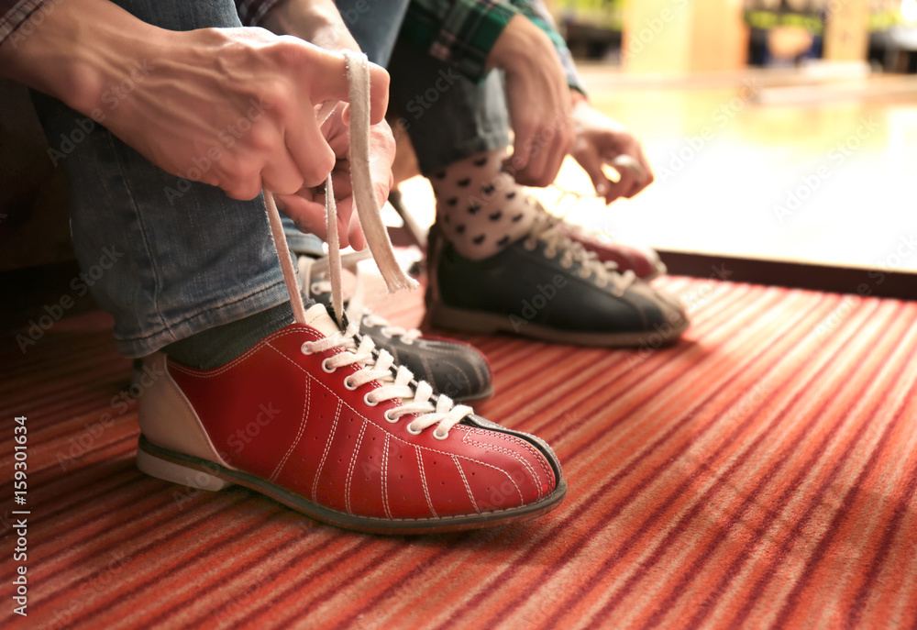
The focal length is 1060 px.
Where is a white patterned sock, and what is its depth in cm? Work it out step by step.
Location: (480, 205)
Edge pixels: (459, 161), (502, 249)
Apparent size = √((502 − 459)² + (249 − 161)²) = 98 px
Actual size ≈ 9.4 cm
Depth = focal length × actual size / apparent size = 1060 × 9.4 / 98 = 101.7 cm
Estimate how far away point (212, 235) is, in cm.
64.8
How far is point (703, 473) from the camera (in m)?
0.746
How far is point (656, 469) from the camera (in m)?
0.756
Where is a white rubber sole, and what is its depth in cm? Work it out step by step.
Location: (320, 513)
Edge pixels: (137, 465), (551, 509)
Apparent size = √((551 − 137)² + (509 − 465)²) = 416 px
Actual size ≈ 27.4 cm
Depth = focal length × actual size / apparent size = 1060 × 27.4 / 416 = 69.8 cm
